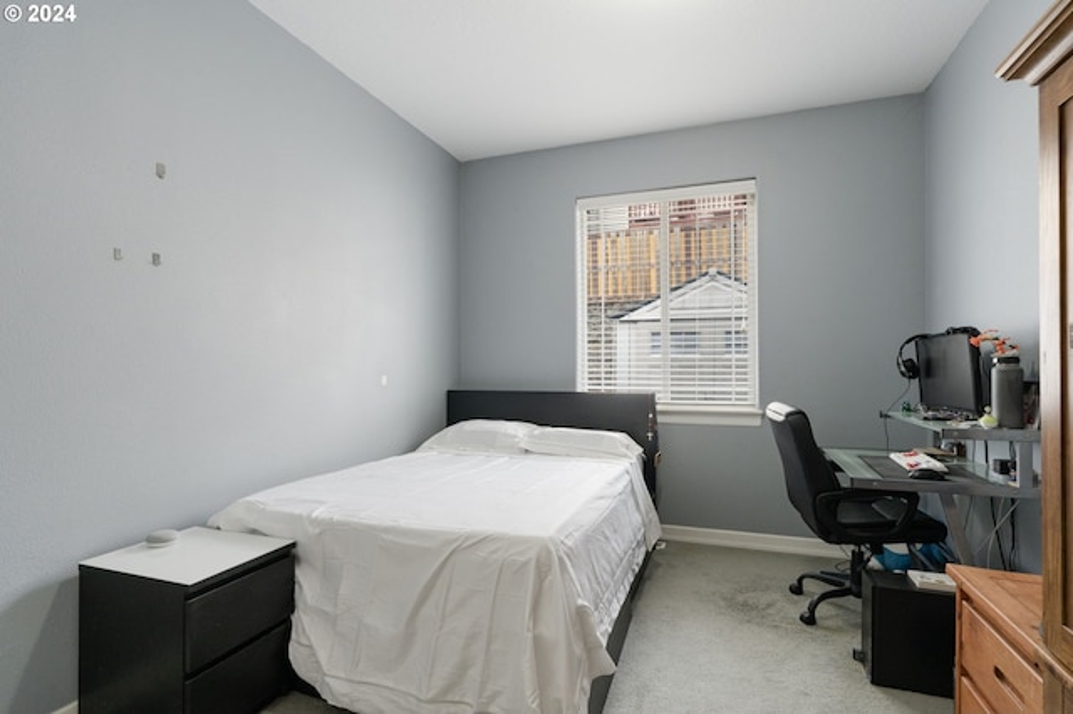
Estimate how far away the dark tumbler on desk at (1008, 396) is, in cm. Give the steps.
Endpoints: (1007, 355), (1008, 428)
Actual size ~ 27.5 cm
Size in the image = sqrt((1008 - 1007)**2 + (428 - 355)**2) = 73 px
Focal length ~ 520 px
Distance from the camera = focal length * actual size / size in the image = 520 * 27.5 / 73 = 195.9 cm
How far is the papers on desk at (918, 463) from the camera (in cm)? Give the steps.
Endpoints: (889, 455), (948, 470)
Actual size ~ 26.4 cm
Size in the image = sqrt((948 - 889)**2 + (470 - 455)**2) = 61 px
Distance from the camera = focal length * actual size / size in the image = 520 * 26.4 / 61 = 225.0 cm
